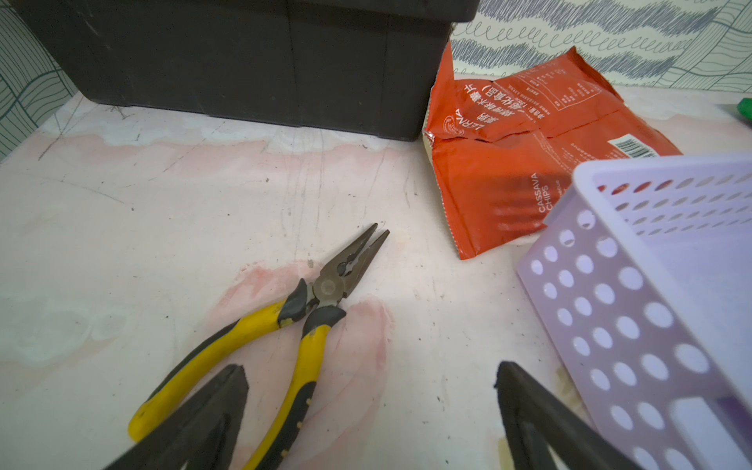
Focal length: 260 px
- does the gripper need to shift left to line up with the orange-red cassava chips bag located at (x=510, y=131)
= No.
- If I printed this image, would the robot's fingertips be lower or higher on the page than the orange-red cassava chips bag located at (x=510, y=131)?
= Lower.
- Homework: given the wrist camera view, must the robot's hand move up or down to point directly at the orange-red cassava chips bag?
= up
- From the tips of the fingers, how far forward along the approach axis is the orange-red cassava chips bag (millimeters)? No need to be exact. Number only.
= 192
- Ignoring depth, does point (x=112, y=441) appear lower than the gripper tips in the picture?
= Yes.
